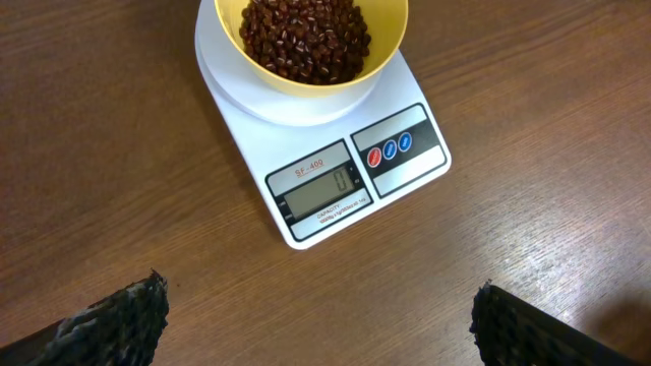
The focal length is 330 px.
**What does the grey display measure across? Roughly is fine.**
Something like 2 cm.

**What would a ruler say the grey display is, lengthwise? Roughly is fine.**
Looks like 5 cm.

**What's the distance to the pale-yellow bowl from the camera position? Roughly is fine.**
Depth: 22 cm.

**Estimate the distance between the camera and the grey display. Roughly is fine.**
I'd say 25 cm.

